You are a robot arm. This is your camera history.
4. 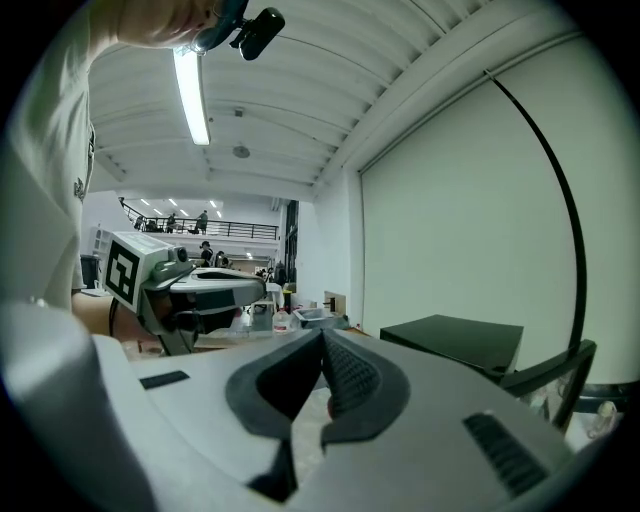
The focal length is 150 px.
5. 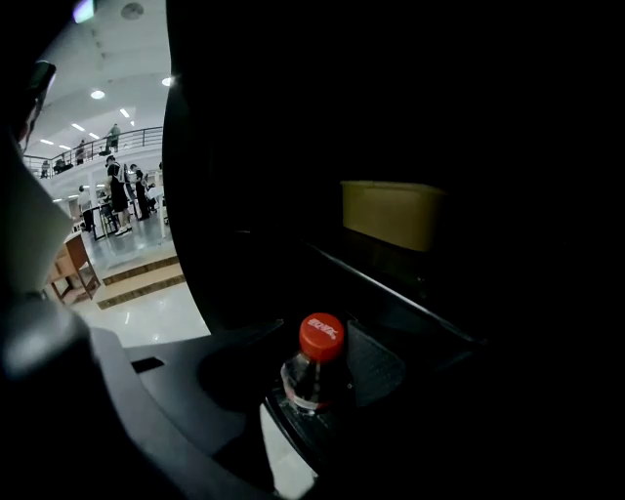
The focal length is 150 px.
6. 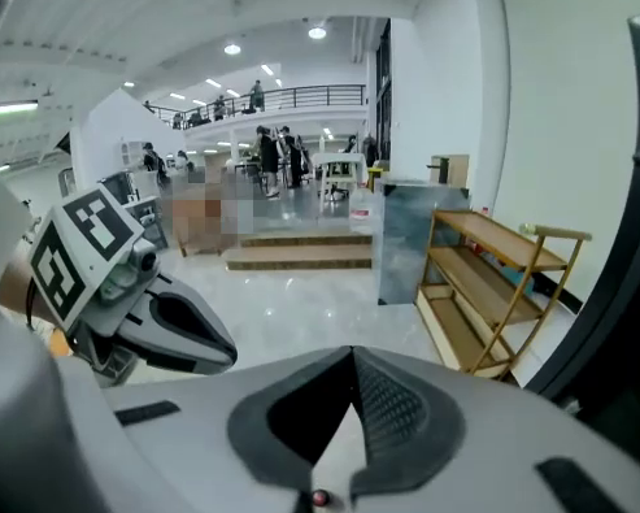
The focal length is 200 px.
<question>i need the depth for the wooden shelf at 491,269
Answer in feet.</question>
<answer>2.6 ft</answer>
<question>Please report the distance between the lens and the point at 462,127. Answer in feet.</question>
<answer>3.0 ft</answer>
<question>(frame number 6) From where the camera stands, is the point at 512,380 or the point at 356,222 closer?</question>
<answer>the point at 512,380</answer>
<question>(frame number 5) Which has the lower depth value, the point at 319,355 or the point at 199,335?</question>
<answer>the point at 319,355</answer>
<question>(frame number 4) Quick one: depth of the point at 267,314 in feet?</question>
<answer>11.5 ft</answer>
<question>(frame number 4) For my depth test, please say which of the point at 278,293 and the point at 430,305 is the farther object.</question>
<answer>the point at 278,293</answer>
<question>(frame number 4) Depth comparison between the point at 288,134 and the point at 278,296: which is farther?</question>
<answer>the point at 278,296</answer>
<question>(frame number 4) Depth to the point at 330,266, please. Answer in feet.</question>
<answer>7.0 ft</answer>
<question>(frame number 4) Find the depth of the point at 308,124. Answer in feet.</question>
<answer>4.8 ft</answer>
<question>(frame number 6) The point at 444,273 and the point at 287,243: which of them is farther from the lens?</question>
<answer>the point at 287,243</answer>
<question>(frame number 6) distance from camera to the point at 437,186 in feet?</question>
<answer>3.1 ft</answer>
